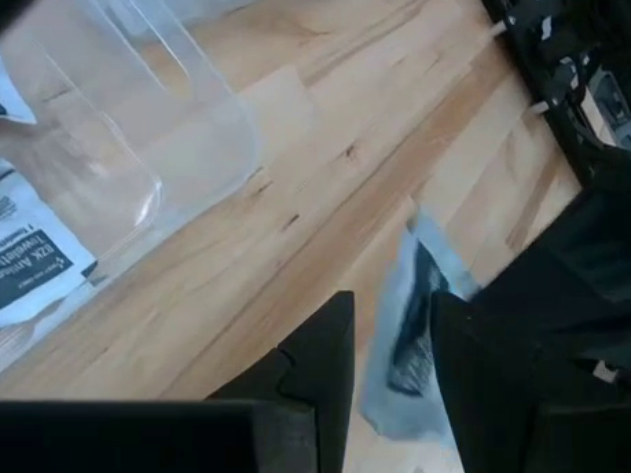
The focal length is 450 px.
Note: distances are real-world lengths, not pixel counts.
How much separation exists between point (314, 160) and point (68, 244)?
0.512ft

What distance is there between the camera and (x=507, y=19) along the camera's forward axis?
0.487m

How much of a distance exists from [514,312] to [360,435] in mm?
183

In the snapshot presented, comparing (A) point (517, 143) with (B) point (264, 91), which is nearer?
(B) point (264, 91)

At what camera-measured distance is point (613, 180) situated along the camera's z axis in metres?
0.142

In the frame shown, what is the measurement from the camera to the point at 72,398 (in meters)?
0.197

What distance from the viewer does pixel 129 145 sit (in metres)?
0.234

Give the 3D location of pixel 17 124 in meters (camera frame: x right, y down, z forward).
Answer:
(-0.131, -0.049, 0.207)

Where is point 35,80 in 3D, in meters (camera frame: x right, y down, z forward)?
(-0.128, -0.072, 0.215)

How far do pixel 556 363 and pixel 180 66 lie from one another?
9.98 inches

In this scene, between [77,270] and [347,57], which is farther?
[347,57]

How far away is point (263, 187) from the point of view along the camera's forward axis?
0.902 ft

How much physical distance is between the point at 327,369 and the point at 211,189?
0.203 meters

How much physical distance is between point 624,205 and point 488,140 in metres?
0.327

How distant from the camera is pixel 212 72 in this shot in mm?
272

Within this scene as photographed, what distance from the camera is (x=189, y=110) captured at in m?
0.258

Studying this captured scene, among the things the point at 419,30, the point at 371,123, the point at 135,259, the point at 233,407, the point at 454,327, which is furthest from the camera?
the point at 419,30

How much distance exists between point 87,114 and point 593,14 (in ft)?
1.625

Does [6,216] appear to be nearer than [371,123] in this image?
Yes

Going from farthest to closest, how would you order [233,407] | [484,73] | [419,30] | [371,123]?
[484,73]
[419,30]
[371,123]
[233,407]

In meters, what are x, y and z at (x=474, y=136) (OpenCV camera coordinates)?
(0.158, -0.099, 0.429)

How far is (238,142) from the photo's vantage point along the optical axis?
272 mm

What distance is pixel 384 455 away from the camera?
283 mm
